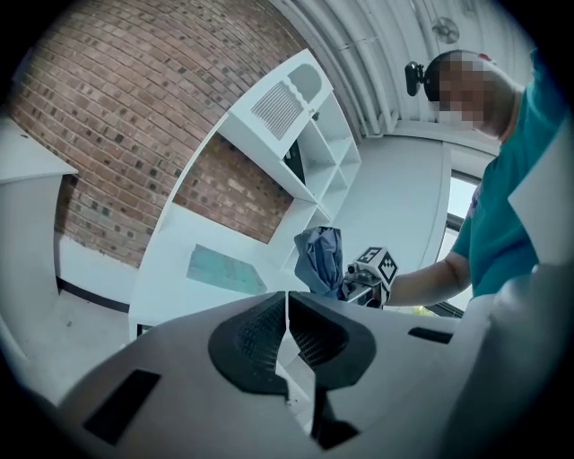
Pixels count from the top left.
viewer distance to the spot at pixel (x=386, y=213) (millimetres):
1074
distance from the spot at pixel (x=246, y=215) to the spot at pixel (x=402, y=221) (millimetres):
1283
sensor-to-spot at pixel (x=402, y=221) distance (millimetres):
967
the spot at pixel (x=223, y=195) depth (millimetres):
765
